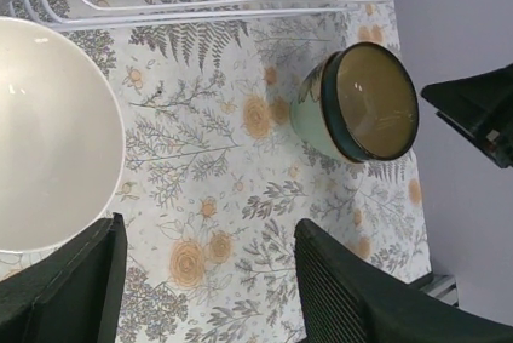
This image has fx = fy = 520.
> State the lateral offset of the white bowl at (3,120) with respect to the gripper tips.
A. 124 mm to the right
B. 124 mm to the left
B
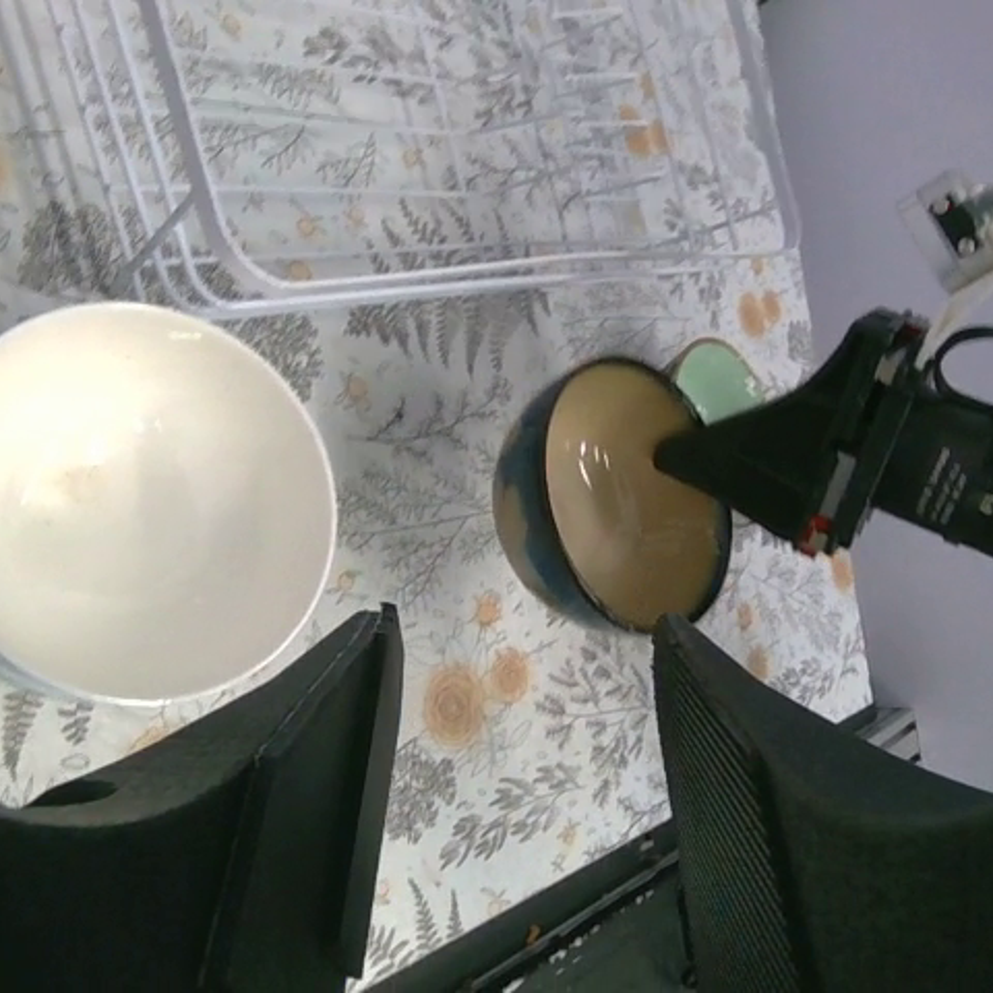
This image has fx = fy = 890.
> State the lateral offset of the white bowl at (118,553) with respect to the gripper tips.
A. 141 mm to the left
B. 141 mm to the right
A
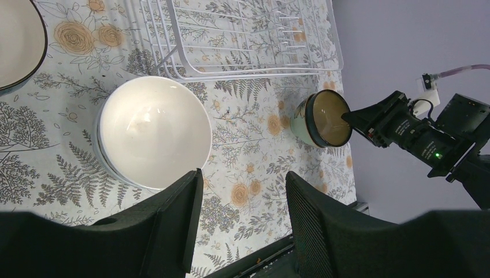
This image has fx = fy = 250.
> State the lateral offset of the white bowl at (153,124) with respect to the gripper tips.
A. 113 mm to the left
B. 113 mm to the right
A
